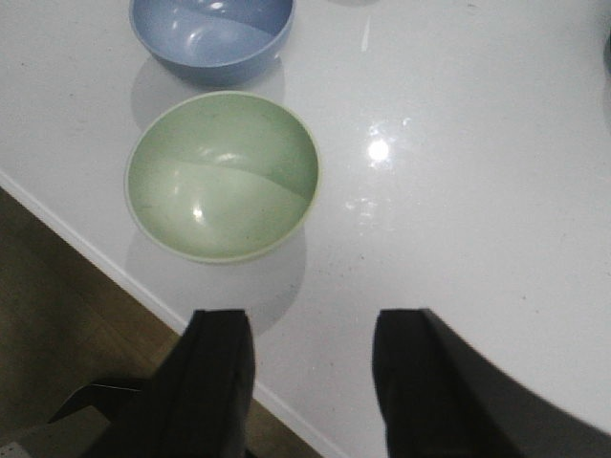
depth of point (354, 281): 353 millimeters.
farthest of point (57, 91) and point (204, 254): Point (57, 91).
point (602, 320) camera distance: 342 millimeters.
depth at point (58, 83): 423 millimeters.
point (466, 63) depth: 430 millimeters.
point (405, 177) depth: 386 millimeters.
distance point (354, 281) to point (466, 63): 233 millimeters.
